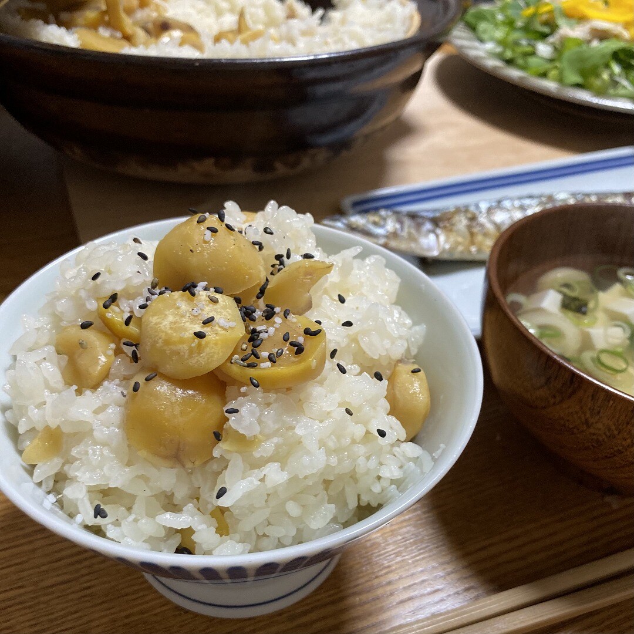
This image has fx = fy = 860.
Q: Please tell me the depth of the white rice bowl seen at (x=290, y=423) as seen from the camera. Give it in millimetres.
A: It's 208 millimetres away.
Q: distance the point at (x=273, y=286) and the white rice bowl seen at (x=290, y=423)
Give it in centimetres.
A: Approximately 4 centimetres.
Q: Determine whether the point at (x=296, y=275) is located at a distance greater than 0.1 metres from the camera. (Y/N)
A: Y.
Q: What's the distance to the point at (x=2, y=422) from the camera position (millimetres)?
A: That's 214 millimetres.
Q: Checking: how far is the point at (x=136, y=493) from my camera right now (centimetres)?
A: 21 centimetres, roughly.
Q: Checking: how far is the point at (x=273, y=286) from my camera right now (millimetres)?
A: I'd say 227 millimetres.
